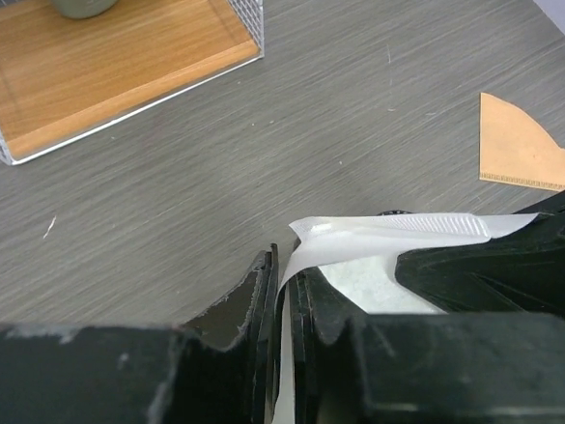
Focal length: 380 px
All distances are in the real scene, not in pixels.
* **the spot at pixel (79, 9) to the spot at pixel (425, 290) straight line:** 47.5 centimeters
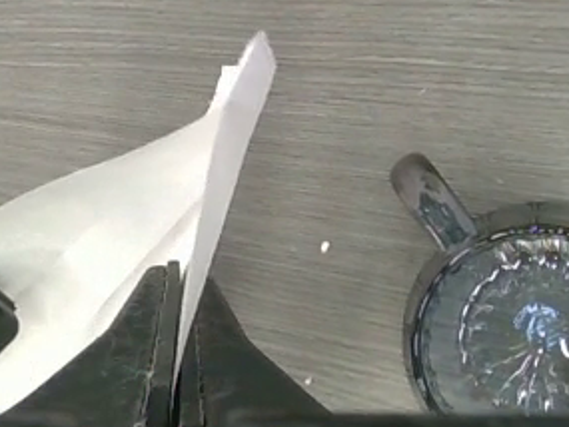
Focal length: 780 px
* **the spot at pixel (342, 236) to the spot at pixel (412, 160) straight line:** 8.6 centimeters
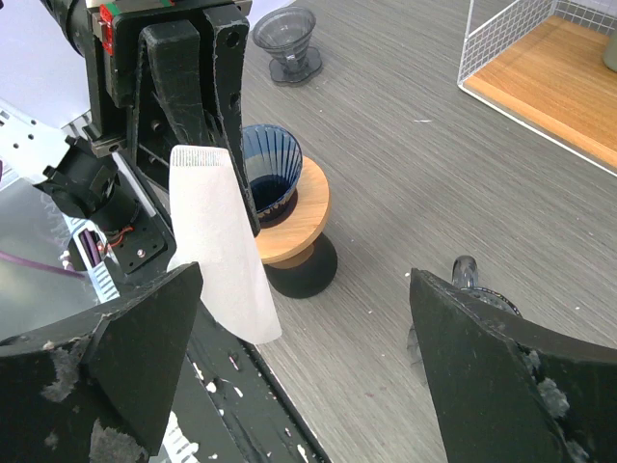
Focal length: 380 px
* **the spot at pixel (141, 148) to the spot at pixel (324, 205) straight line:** 16.9 centimeters
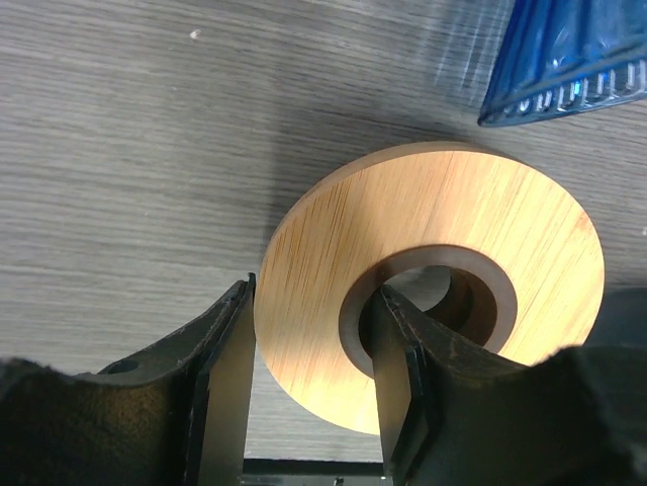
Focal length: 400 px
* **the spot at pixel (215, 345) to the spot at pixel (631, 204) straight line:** 18.2 centimeters
